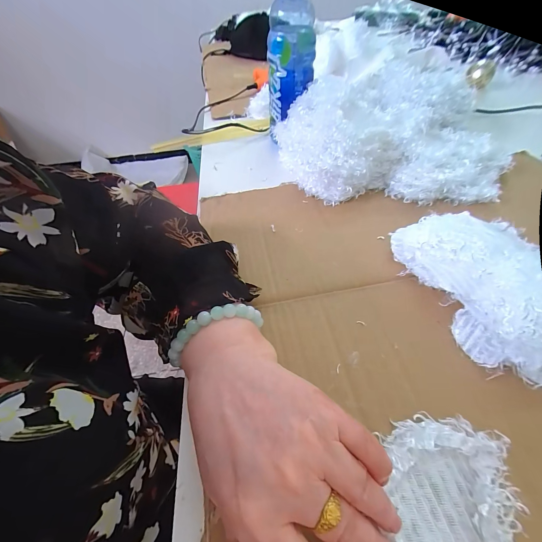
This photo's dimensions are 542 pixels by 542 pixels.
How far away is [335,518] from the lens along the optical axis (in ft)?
0.386

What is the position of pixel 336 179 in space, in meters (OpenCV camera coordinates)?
(0.083, -0.116, 0.325)

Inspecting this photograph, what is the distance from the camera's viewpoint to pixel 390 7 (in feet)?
4.192

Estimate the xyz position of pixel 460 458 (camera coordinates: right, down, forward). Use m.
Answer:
(0.123, 0.122, 0.165)

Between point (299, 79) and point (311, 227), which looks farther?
point (299, 79)

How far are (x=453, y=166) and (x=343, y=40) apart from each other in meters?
0.430

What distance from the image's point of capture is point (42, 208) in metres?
0.151

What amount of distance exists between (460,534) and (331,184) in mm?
322

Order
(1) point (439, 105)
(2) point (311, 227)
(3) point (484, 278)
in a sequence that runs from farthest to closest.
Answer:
(1) point (439, 105), (2) point (311, 227), (3) point (484, 278)

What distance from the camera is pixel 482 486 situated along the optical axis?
0.149 metres

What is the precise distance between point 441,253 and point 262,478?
0.224 metres

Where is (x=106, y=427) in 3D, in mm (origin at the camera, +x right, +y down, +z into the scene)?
(-103, 98, 160)

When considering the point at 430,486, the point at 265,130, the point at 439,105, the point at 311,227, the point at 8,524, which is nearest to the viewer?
the point at 8,524

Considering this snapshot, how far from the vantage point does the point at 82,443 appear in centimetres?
14.5

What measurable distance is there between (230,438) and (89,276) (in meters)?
0.149

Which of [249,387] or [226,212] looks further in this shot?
[226,212]

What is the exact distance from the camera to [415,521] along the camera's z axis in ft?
0.493

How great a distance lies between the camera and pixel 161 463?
0.743 ft

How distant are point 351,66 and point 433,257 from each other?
530 mm

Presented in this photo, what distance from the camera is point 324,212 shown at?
0.334 m

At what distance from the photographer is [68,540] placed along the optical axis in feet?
0.437

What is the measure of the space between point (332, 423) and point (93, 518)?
14.5cm

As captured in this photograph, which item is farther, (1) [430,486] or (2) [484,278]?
(2) [484,278]
